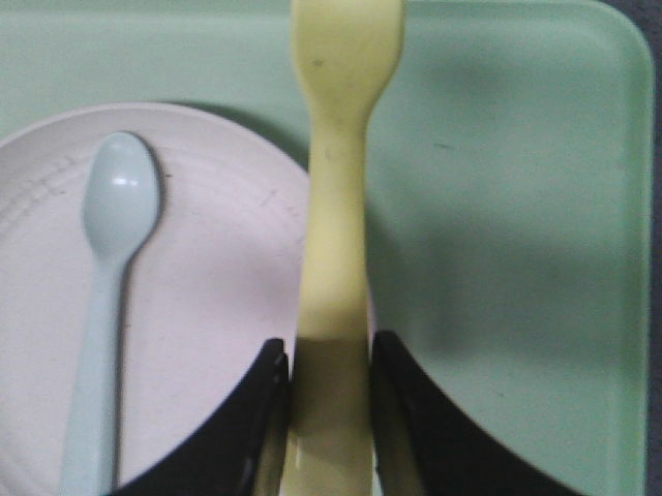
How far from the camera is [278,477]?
0.06 metres

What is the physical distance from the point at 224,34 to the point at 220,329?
0.13m

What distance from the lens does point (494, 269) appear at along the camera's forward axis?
0.22 meters

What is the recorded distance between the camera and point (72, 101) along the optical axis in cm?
23.0

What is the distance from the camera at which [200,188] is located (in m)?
0.22

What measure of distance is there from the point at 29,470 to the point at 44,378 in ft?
0.12

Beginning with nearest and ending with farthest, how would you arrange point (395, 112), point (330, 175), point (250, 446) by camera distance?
point (250, 446) → point (330, 175) → point (395, 112)

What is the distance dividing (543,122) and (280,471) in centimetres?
20.3

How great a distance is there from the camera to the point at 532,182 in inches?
8.71

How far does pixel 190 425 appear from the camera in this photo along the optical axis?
21.5 cm

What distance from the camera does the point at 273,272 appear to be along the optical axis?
0.22 metres

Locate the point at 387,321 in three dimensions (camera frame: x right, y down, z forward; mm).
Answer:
(25, 37, 218)

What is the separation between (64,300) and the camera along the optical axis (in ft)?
0.73

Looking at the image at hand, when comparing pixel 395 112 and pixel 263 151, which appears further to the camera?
pixel 395 112

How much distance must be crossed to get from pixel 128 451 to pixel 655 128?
10.34 inches

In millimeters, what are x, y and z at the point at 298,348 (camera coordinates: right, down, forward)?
(-6, 23, 106)

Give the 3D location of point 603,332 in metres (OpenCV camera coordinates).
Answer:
(0.115, 0.040, 0.215)

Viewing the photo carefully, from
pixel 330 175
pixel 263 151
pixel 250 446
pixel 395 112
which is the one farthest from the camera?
pixel 395 112

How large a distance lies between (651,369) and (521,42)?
0.490 feet

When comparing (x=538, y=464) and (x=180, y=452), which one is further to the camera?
(x=538, y=464)

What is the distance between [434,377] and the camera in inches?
8.50

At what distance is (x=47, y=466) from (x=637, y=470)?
240 millimetres

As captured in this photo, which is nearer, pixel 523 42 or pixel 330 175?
pixel 330 175
